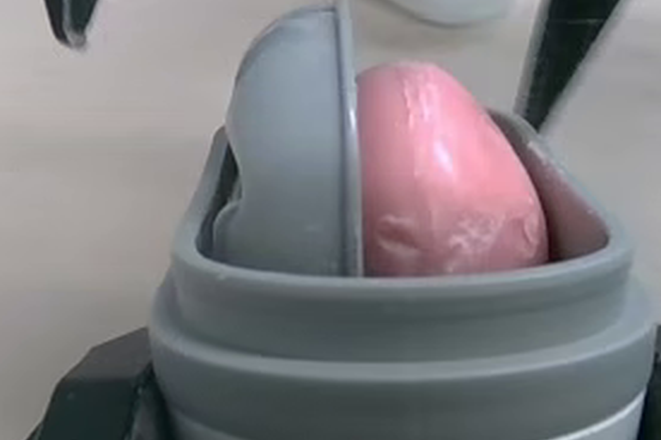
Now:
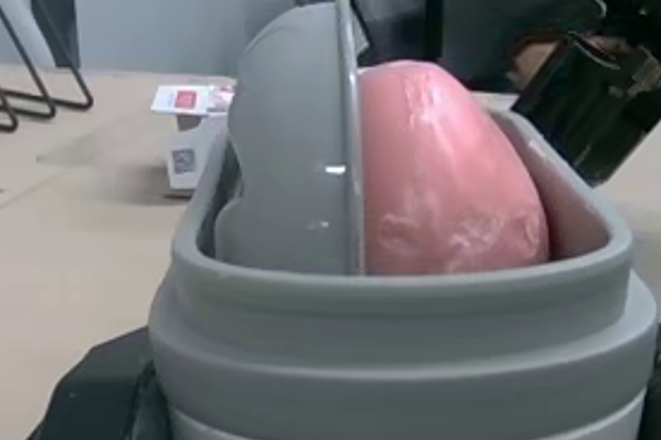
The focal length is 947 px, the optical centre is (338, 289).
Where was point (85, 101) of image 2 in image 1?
out of view
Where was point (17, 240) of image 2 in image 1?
out of view
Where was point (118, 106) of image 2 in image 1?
out of view
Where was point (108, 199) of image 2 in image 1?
out of view
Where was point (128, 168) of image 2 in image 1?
out of view
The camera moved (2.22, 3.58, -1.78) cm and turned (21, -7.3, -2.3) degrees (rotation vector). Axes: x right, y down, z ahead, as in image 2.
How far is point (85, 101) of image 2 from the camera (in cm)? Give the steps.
In image 1: out of view, so can't triangulate
Depth ≈ 54.4 cm
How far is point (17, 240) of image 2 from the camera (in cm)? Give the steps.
In image 1: out of view, so can't triangulate
Depth ≈ 35.6 cm
